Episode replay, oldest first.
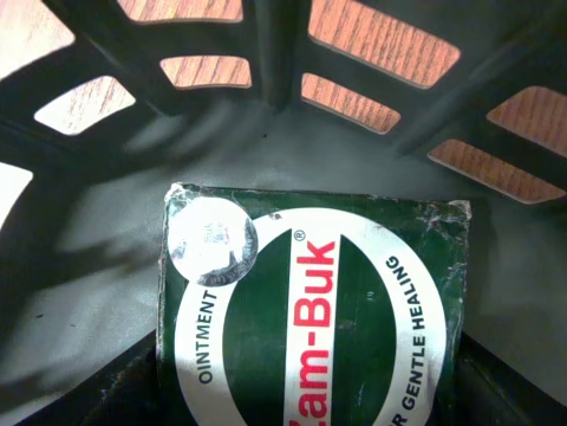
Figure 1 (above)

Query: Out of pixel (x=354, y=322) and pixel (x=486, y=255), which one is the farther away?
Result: Pixel (x=486, y=255)
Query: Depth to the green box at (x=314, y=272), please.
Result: Approximately 0.068 m
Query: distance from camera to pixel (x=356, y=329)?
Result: Approximately 0.068 m
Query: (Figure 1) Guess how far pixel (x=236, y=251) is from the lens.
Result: Approximately 0.070 m
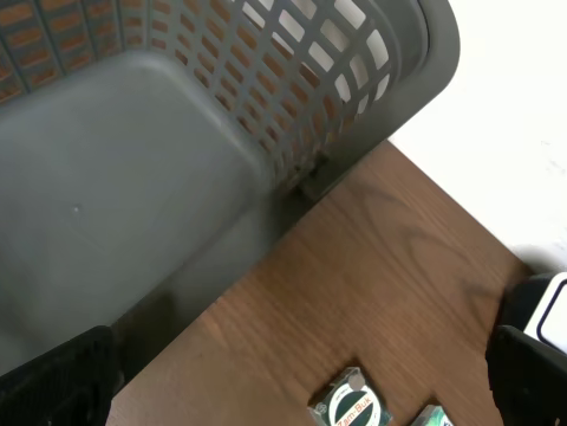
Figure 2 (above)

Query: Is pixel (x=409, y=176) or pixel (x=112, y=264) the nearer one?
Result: Pixel (x=112, y=264)
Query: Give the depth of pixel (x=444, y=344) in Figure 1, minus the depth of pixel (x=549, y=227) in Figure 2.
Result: -0.413 m
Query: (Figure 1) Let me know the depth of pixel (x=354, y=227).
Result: Approximately 0.068 m
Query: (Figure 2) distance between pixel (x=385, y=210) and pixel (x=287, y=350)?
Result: Approximately 0.222 m
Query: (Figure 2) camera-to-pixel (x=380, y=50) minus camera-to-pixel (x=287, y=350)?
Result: Approximately -0.151 m
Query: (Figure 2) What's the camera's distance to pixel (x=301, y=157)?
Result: Approximately 0.364 m
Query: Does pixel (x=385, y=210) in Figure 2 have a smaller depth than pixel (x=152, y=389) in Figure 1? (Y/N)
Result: N
